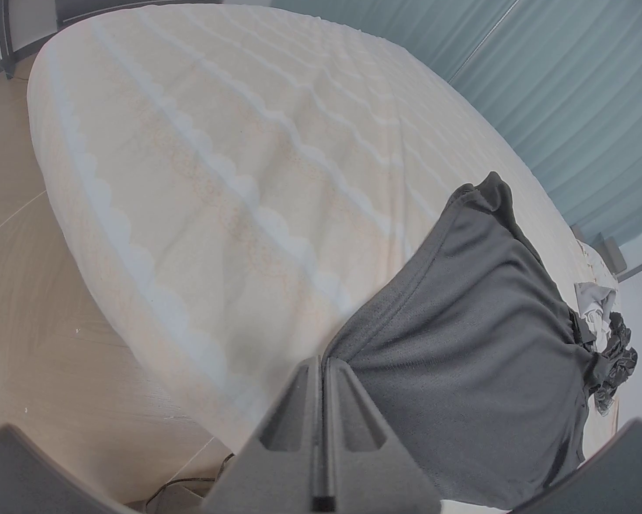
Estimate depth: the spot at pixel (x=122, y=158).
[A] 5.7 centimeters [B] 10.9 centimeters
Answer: [B] 10.9 centimeters
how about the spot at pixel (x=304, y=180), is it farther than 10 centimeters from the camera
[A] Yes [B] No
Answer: [A] Yes
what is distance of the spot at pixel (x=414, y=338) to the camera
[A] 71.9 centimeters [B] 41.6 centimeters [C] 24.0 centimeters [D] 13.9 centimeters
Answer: [D] 13.9 centimeters
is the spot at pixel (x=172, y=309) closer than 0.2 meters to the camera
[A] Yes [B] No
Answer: [A] Yes
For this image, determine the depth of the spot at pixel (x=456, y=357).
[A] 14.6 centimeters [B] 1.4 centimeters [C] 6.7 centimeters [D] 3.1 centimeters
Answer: [A] 14.6 centimeters
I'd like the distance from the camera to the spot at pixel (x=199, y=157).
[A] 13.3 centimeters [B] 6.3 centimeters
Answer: [A] 13.3 centimeters
